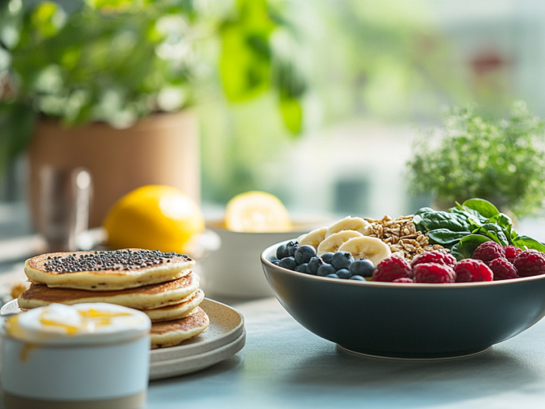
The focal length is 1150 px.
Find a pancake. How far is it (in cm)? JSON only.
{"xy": [115, 296], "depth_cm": 63.3}
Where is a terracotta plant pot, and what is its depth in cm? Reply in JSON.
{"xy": [118, 157], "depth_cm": 105.1}
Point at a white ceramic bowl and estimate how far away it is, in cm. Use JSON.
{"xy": [245, 259], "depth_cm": 84.6}
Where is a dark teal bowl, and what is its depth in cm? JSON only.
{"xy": [416, 310], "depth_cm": 63.1}
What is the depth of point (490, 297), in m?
0.634
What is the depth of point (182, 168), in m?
1.097
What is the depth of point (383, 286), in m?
0.628
